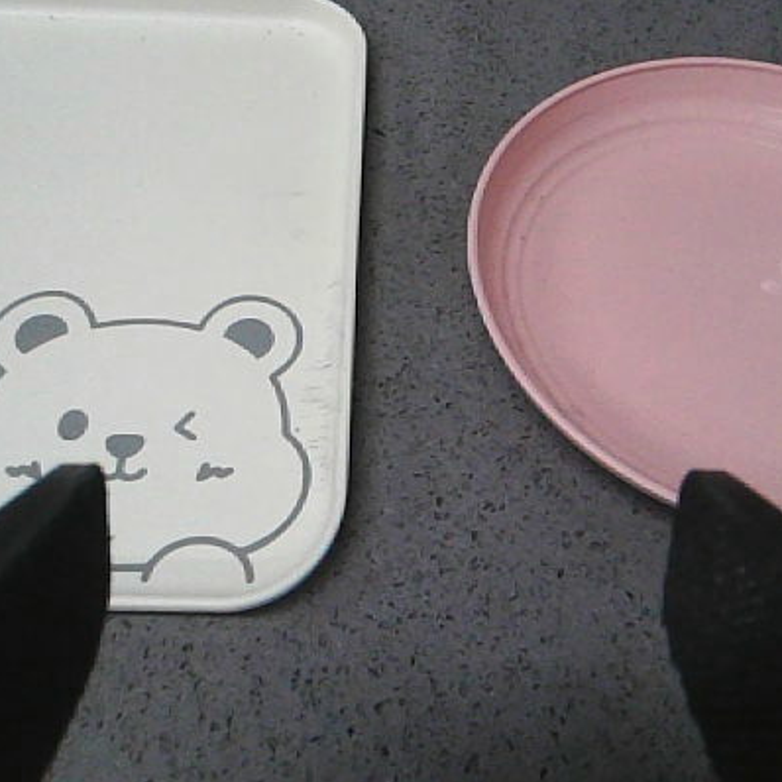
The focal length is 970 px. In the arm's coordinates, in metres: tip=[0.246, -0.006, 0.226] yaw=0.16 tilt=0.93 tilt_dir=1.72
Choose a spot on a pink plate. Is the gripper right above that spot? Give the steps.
Pink plate: pixel (745, 272)
Where the gripper would land: (376, 741)
Offset right in the image ≈ 0.130 m
Offset up in the image ≈ 0.156 m
Image right, in the arm's axes = (cos(yaw), sin(yaw)) = (cos(0.16), sin(0.16)) = (0.987, 0.159)
Image up, in the arm's axes = (-sin(yaw), cos(yaw)) = (-0.159, 0.987)
Move = offset right × image right + offset up × image up = 0.130 × (0.987, 0.159) + 0.156 × (-0.159, 0.987) = (0.104, 0.175) m
Goal = tip + move = (0.246, -0.006) + (0.104, 0.175) = (0.350, 0.169) m
Length of the move = √(0.104² + 0.175²) = 0.204 m
Lined up (within 0.02 m)? 0.204 ≥ 0.02, so no
